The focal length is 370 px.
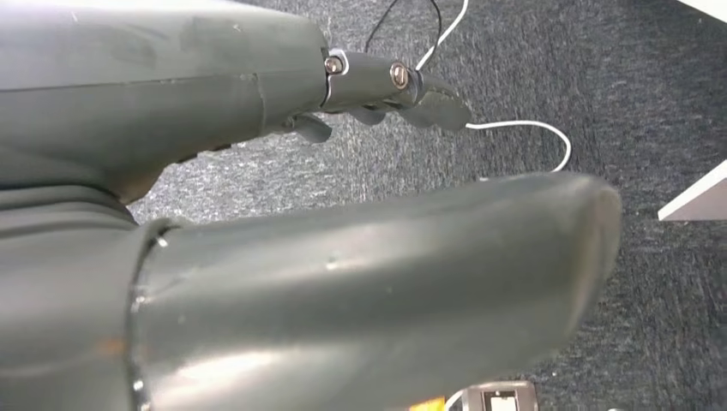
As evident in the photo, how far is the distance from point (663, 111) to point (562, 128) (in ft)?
0.429

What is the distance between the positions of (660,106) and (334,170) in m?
0.469

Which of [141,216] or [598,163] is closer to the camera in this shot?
[598,163]

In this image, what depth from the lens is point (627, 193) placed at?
49.2cm

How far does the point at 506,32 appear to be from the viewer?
1.876 feet

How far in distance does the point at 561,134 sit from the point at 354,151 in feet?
0.992

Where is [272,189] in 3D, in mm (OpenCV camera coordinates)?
(-149, -21, 599)

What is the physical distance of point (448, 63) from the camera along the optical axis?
58.4 centimetres

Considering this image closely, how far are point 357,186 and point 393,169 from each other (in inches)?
2.38

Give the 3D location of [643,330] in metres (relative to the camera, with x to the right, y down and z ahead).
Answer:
(0.348, 0.160, 0.456)

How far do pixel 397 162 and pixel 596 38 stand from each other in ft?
1.131

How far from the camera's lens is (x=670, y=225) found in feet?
1.557

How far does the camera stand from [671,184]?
484 mm

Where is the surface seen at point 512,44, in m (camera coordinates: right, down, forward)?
(0.228, -0.243, 0.566)

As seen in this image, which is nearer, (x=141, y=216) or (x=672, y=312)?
(x=672, y=312)

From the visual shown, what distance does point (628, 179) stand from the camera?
1.622 ft

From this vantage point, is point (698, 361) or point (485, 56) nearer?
point (698, 361)

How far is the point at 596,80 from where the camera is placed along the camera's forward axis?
529mm

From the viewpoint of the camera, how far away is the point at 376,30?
626 millimetres

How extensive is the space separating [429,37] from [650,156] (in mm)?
366

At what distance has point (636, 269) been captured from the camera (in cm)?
47.1
